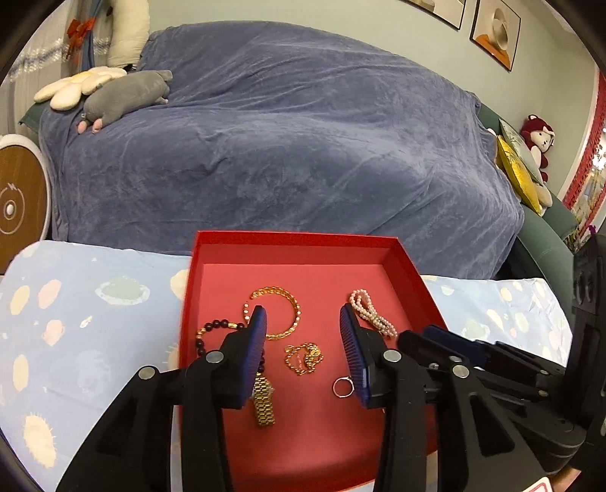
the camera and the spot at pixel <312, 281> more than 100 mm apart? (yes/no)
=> yes
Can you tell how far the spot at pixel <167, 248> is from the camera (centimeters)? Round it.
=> The depth is 73 cm.
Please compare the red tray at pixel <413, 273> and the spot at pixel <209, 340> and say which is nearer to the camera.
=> I'd say the spot at pixel <209, 340>.
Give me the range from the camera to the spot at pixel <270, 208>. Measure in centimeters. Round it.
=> The spot at pixel <270, 208> sits about 69 cm away.
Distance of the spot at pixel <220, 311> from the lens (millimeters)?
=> About 218 mm from the camera.
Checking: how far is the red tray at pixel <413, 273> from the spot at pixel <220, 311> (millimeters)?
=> Around 216 mm.
